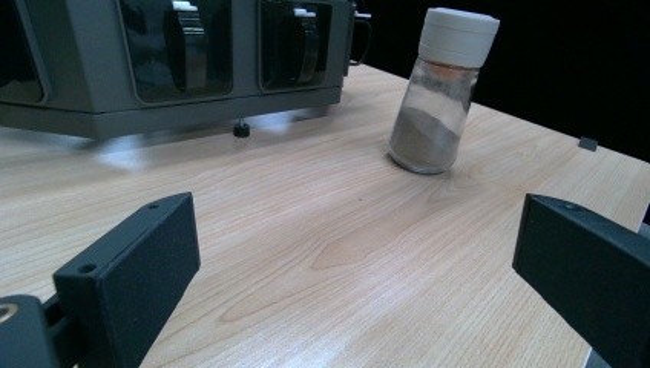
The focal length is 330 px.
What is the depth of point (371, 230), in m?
0.239
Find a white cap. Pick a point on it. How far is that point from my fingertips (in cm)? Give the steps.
Where the fingertips would meet: at (355, 203), depth ~ 11.2 cm
White cap: at (457, 37), depth ~ 26.2 cm
Ahead = object depth - fingertip depth = 26.2 - 11.2 = 15.0 cm
Right of the fingertips ~ 9.6 cm
Down from the fingertips ~ -12.3 cm
Distance = sqrt(ahead**2 + right**2 + down**2) = sqrt(15.0**2 + 9.6**2 + (-12.3)**2) = 21.6 cm
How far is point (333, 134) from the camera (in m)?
0.385
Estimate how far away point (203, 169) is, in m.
0.283
